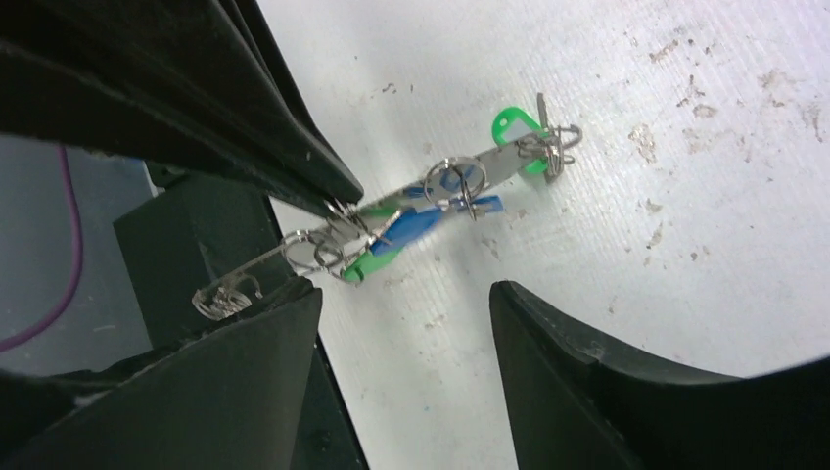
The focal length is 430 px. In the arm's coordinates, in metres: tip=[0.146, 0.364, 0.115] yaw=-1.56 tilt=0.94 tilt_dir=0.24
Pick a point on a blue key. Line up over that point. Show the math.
Blue key: pixel (411, 226)
Spot straight below the gripper: (461, 271)
Offset right in the picture: about -0.001 m
Offset up in the picture: about 0.021 m
Picture right, in the arm's axes = (cos(yaw), sin(yaw)) = (cos(-1.56), sin(-1.56)) = (0.011, -1.000)
Picture up, in the arm's axes = (-sin(yaw), cos(yaw)) = (1.000, 0.011)
Move = offset right * picture right + offset up * picture up = -0.001 * (0.011, -1.000) + 0.021 * (1.000, 0.011) = (0.021, 0.001) m
Target = tip + move = (0.146, 0.364) + (0.021, 0.001) = (0.167, 0.365) m
Distance to move = sqrt(0.021^2 + 0.001^2) = 0.021 m
Lined up before the move (within 0.02 m)? 0.021 >= 0.02, so no
